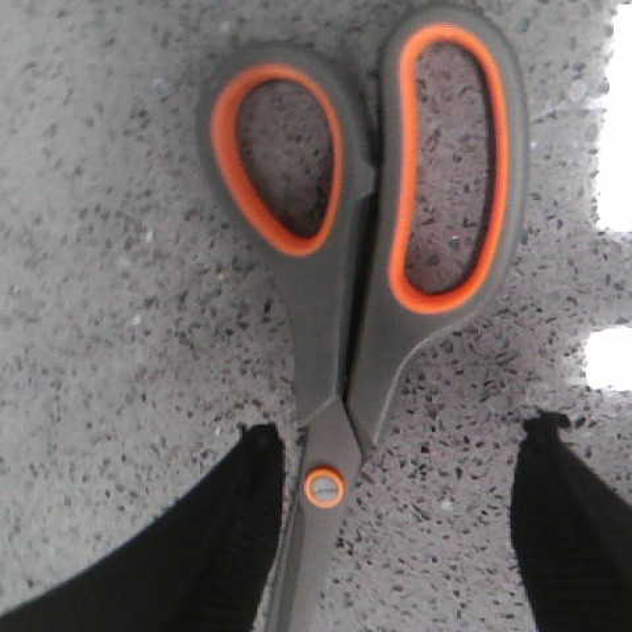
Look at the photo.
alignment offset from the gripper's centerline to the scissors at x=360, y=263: 1 cm to the left, 2 cm up.
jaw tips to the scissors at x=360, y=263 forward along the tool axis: 5 cm.
